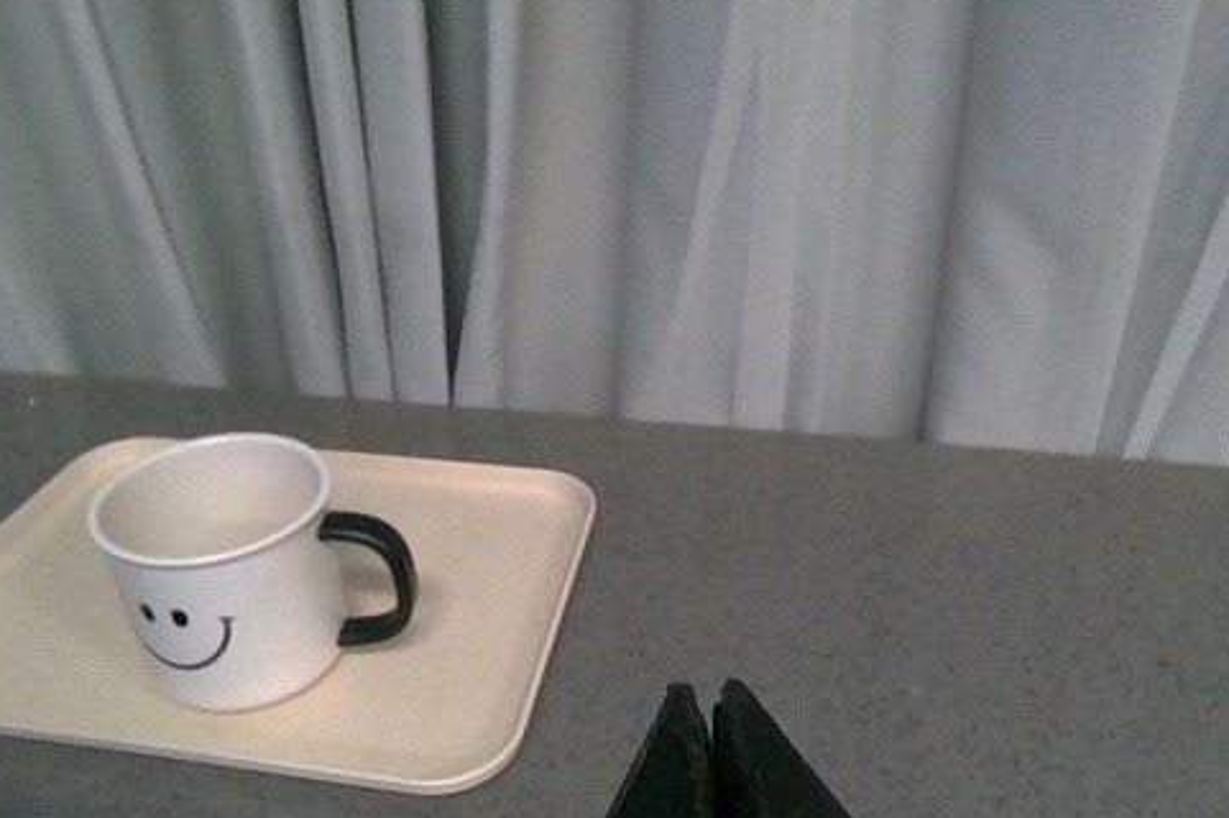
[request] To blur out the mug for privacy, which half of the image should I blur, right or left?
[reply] left
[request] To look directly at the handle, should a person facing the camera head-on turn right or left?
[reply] right
